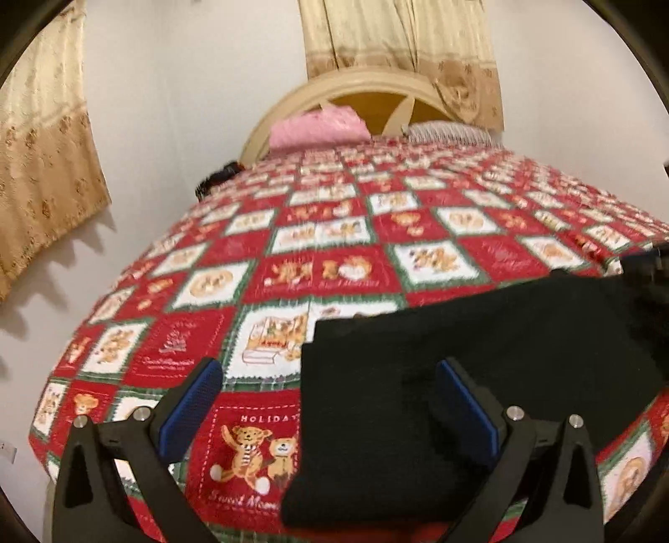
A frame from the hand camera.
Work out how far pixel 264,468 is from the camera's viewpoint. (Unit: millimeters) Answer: Around 112 mm.
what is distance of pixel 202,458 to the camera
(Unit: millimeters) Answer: The camera is 115 mm from pixel 202,458.
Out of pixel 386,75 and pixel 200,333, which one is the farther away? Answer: Pixel 386,75, by depth.
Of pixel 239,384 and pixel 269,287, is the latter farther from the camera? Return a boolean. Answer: True
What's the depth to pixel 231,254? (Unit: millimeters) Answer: That's 331 mm.
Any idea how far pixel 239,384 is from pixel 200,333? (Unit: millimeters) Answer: approx 73 mm
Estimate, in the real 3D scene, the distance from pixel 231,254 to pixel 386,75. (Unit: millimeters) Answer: Somewhere around 1758 mm.
